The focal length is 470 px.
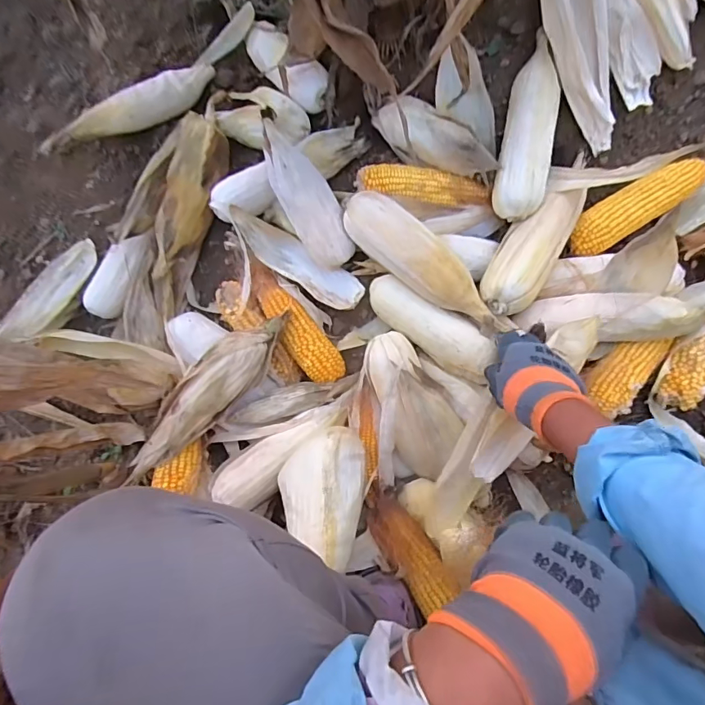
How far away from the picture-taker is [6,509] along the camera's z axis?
0.721 meters

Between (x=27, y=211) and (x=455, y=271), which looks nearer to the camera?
(x=455, y=271)

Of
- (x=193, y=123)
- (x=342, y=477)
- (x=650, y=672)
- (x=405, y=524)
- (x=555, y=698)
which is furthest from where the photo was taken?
(x=193, y=123)

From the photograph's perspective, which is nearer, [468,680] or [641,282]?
[468,680]

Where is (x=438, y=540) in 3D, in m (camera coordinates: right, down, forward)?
(0.095, 0.207, 0.519)

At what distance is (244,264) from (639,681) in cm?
57.6

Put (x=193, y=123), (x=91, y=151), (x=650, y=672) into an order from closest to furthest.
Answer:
1. (x=650, y=672)
2. (x=193, y=123)
3. (x=91, y=151)

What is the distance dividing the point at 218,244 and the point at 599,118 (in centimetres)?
51.8

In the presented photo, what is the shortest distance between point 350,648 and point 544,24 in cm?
66.9

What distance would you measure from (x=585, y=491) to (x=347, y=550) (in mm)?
244

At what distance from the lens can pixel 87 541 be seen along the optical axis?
0.256 metres

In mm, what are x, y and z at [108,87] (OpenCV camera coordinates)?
(-365, -395, 703)

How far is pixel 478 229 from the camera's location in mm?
623

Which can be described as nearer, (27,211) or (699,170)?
(699,170)

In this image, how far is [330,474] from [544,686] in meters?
0.313

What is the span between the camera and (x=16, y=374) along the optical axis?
0.309m

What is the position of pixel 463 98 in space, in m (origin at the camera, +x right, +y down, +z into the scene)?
(0.142, -0.326, 0.604)

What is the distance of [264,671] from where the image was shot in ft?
0.937

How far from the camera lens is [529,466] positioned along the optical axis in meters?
0.559

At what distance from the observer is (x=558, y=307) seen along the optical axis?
58.7cm

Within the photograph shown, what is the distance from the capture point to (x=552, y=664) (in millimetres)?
234

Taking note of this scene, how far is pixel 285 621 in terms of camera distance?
30.7 cm

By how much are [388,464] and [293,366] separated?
18.2cm
